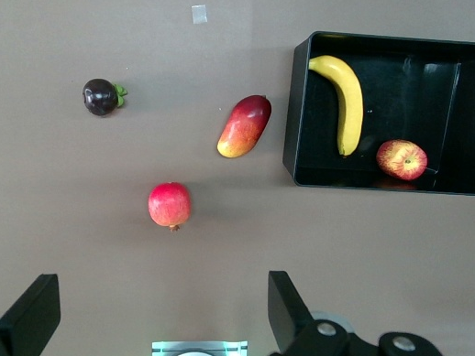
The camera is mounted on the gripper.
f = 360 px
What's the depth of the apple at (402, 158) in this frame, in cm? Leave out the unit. 60.0
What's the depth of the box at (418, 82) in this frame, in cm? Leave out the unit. 64.0
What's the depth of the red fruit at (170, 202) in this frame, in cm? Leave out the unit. 60.5
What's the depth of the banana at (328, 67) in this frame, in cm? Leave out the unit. 59.4
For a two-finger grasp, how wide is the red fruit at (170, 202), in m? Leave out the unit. 0.071
